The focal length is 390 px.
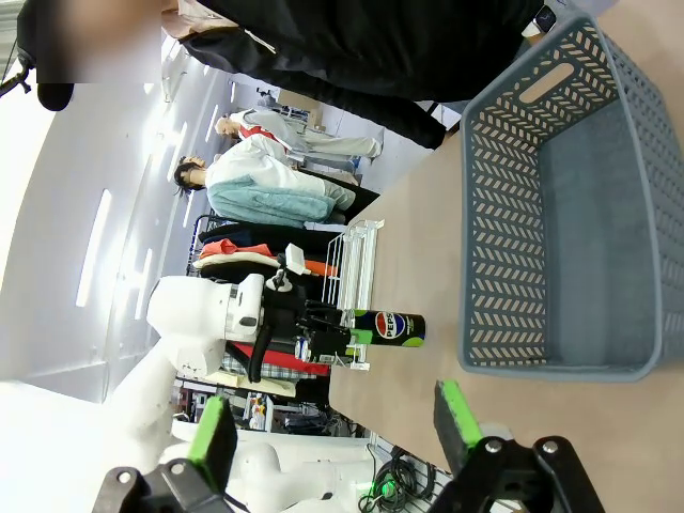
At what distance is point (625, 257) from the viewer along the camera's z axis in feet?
1.127

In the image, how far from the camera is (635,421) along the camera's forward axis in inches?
11.52

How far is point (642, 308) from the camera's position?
1.021ft

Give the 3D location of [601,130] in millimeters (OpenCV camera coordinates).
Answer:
(328, -171, 384)

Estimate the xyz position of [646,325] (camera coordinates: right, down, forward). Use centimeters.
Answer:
(31.3, 5.7, 30.3)

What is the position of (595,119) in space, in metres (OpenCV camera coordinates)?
(0.326, -0.188, 0.388)

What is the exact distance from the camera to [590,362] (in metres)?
0.363

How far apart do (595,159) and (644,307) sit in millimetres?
195

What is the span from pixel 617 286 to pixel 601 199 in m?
0.108

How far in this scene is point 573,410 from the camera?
1.316 ft

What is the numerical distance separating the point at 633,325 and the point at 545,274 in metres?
0.141

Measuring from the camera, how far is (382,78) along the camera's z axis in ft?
2.076

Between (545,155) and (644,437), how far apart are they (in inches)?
14.99

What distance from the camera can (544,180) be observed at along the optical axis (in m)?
0.467

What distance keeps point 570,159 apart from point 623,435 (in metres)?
0.347

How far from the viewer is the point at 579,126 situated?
416mm

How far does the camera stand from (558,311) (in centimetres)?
42.9

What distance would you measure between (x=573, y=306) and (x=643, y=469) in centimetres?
21.9
